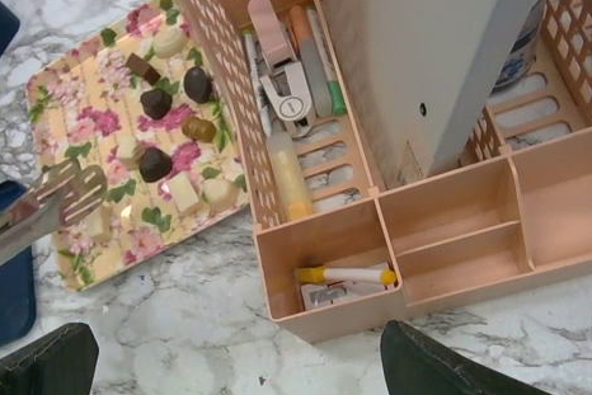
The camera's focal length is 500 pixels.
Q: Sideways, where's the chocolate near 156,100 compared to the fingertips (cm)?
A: 9.0 left
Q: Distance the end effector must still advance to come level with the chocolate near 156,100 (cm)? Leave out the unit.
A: 36.6
